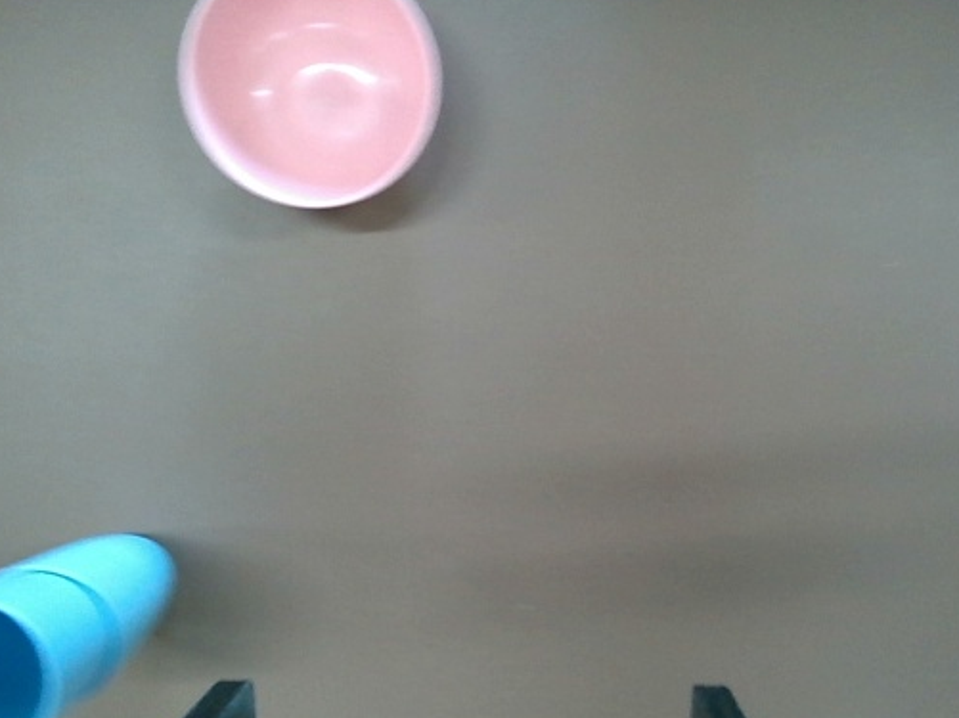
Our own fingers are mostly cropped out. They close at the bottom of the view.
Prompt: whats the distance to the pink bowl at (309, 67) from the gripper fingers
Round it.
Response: 41 cm

